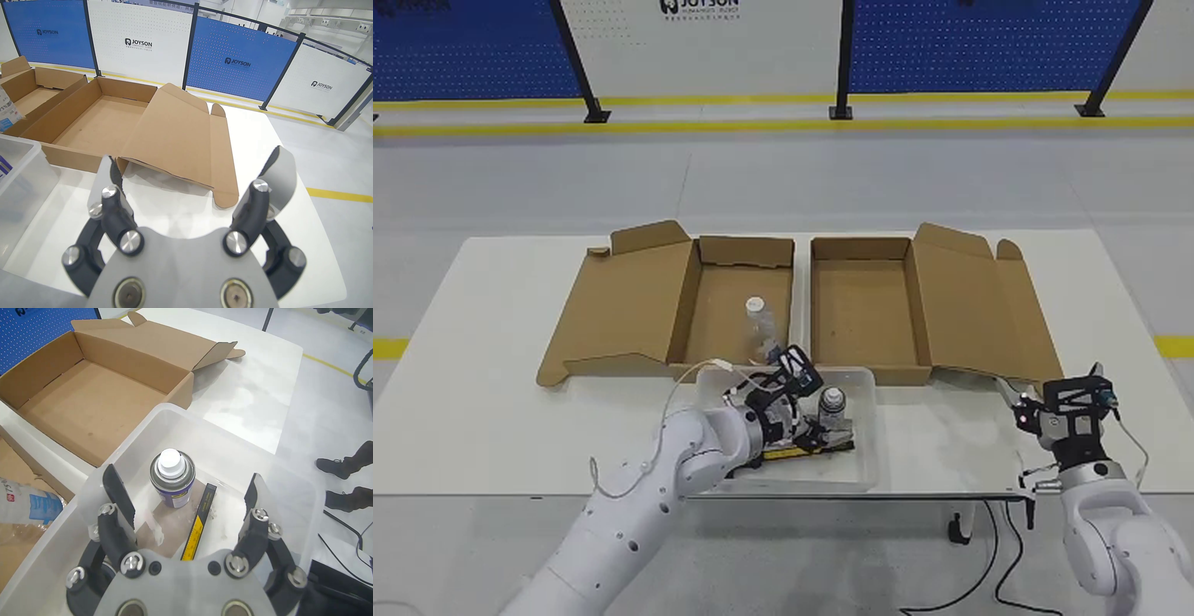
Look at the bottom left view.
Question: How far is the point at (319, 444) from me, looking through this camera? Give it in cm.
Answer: about 116.2 cm

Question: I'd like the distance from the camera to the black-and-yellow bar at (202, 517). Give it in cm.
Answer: about 19.6 cm

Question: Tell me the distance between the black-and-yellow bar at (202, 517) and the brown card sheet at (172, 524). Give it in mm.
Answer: about 44 mm

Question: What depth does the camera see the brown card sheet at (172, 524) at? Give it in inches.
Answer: about 7.7 in

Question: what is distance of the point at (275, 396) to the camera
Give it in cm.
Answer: about 32.8 cm

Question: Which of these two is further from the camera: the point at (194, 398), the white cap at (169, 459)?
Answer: the point at (194, 398)

